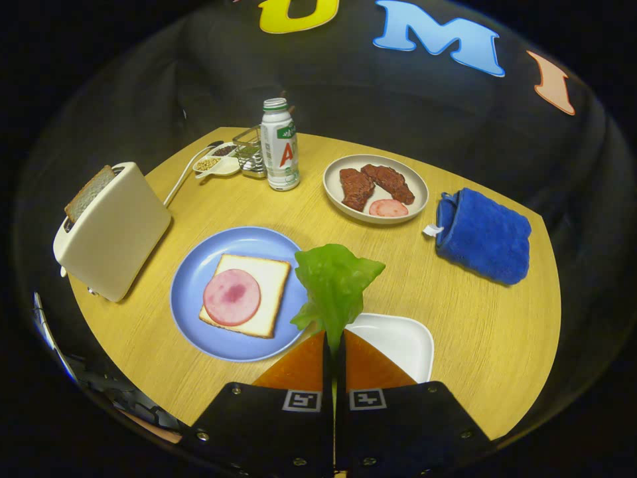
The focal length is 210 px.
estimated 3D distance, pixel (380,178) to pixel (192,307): 41.4 cm.
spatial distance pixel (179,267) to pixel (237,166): 31.4 cm.
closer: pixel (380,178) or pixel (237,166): Pixel (380,178).
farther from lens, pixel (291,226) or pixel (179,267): Pixel (291,226).
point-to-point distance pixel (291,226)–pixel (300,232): 2.2 cm.
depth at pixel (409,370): 18.9 cm.
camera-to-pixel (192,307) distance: 24.0 cm.
